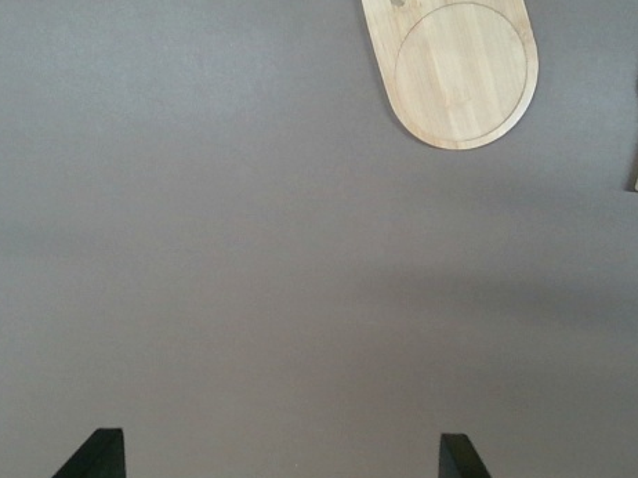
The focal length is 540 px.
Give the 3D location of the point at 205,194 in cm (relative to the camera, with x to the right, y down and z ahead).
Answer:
(-11.4, -4.5, 53.9)

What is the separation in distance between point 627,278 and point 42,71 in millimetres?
614

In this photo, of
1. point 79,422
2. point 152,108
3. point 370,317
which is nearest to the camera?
point 152,108

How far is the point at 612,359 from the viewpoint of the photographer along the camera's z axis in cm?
55.5

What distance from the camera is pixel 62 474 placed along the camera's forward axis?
0.122m

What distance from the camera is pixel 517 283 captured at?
0.543 metres

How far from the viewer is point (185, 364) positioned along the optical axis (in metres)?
0.581

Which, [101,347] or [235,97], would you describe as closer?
[235,97]

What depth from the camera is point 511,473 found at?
1.936 ft

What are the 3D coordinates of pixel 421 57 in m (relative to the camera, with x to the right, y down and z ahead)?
(0.093, -0.165, 0.493)

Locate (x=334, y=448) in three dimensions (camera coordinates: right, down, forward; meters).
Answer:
(0.018, 0.236, 0.595)

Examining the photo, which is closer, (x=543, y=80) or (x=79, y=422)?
(x=543, y=80)

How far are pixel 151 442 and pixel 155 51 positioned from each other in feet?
1.393

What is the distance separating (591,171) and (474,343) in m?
0.205

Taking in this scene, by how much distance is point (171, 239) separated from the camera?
0.551 meters

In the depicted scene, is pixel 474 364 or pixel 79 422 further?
pixel 79 422

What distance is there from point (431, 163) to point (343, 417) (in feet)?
0.952

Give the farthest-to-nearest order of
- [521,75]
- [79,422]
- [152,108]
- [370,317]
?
[79,422]
[370,317]
[152,108]
[521,75]

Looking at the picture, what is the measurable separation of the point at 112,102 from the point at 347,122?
0.229 m

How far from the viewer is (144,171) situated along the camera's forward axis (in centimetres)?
53.8

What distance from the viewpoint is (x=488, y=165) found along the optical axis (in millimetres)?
519

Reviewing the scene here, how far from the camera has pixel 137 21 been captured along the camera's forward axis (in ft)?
1.663

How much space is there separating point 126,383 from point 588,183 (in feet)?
1.731
